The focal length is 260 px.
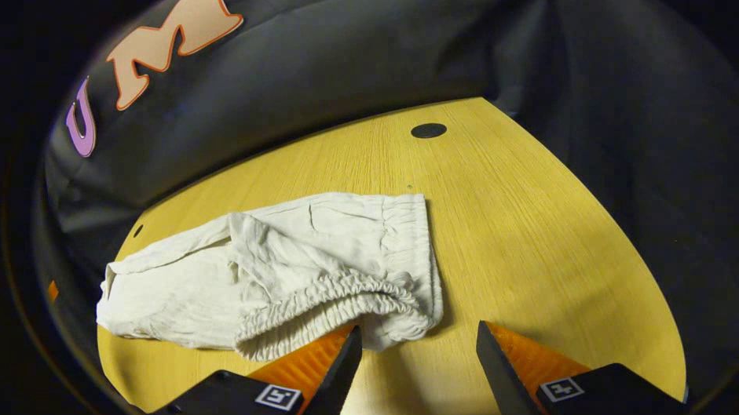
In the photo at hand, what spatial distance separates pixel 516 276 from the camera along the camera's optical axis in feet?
0.484

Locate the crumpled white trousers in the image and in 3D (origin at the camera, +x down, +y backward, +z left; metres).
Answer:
[265,273], at (0.060, -0.192, 0.090)

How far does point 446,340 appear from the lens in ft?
0.433

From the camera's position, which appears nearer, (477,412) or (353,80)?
(477,412)

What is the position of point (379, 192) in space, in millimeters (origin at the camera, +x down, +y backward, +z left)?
(-18, -265, -11)

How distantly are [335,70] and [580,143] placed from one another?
0.546m

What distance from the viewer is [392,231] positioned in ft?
0.667

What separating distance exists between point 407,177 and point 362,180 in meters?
0.053

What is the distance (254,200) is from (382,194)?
0.683 feet

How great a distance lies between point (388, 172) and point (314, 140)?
8.50 inches

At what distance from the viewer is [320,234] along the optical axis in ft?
0.744

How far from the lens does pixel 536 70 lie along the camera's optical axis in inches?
13.43

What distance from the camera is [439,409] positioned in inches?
3.84

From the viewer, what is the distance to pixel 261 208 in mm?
290

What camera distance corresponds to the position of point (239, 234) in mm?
219

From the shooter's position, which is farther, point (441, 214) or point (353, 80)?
point (353, 80)

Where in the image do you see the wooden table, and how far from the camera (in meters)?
[539, 234], 0.166 meters

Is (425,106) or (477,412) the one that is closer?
(477,412)

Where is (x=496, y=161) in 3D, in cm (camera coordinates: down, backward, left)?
(-6.1, -25.3, -14.1)
